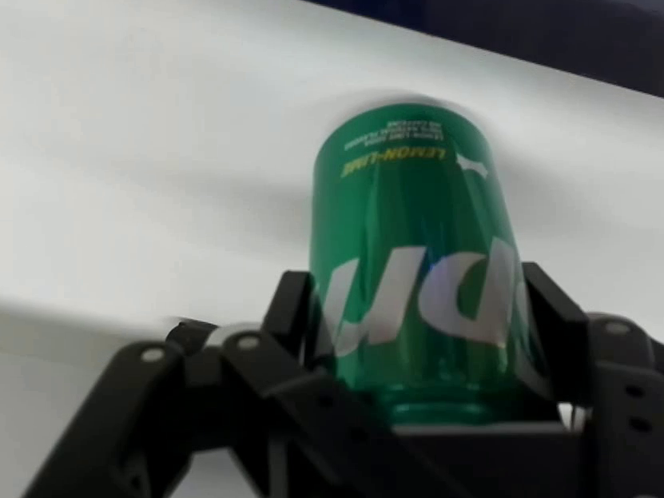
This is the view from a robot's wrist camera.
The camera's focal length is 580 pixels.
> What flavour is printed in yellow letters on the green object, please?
Lemon-lime
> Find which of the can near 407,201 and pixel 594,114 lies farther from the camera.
pixel 594,114
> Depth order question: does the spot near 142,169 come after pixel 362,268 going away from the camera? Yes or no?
yes
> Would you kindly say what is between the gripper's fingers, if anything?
A green drink can is between the gripper's fingers.
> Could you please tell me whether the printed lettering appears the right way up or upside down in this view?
The lettering appears upside down in this view.
